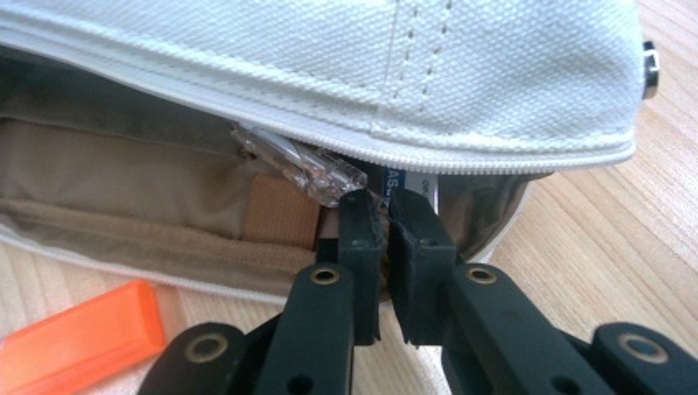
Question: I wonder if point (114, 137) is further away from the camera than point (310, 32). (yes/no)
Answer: yes

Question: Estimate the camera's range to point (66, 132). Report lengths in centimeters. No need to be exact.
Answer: Roughly 14 centimetres.

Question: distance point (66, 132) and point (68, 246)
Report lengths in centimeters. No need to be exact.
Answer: Looks like 5 centimetres.

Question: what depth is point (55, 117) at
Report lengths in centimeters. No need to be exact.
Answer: Depth: 14 centimetres.

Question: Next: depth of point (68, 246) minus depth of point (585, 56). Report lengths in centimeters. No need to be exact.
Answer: Just about 6 centimetres.

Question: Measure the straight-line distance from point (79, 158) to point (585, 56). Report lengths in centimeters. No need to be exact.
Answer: Approximately 16 centimetres.

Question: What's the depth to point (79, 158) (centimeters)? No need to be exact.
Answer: I'd say 14 centimetres.

